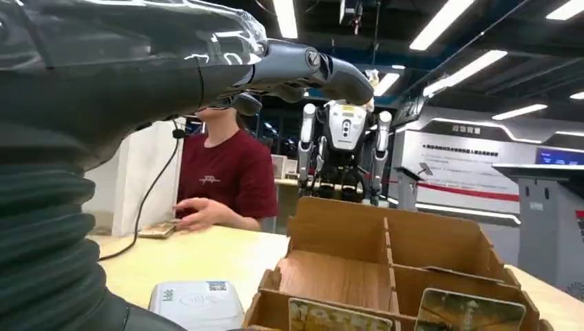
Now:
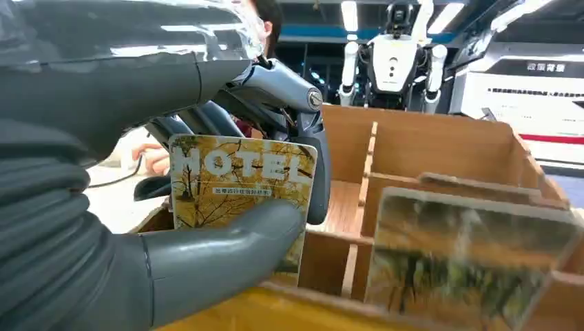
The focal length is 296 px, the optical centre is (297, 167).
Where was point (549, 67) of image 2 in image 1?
[469, 130]
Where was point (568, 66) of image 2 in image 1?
[482, 130]
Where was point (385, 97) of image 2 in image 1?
[340, 154]
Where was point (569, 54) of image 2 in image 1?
[483, 120]
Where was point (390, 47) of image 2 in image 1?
[343, 110]
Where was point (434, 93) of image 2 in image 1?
[383, 152]
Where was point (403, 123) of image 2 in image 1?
[404, 219]
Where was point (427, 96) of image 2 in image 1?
[376, 154]
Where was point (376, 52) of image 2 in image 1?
[331, 114]
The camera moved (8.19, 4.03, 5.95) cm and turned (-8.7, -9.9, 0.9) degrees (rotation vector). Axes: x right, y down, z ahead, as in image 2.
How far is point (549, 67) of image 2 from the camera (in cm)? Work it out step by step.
Same point in image 1: (469, 130)
Lens distortion: small
Without the rotation = (469, 130) rotated by (8.7, 9.9, -0.9) degrees = (553, 71)
Shift in x = 553 - 549 = 4 px, too small to triangulate
Depth ≈ 414.7 cm
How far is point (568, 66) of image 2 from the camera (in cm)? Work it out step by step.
Same point in image 1: (482, 130)
Lens distortion: small
Without the rotation = (482, 130) rotated by (8.7, 9.9, -0.9) degrees = (570, 70)
Shift in y = 70 - 66 = 4 px, too small to triangulate
Depth ≈ 410.3 cm
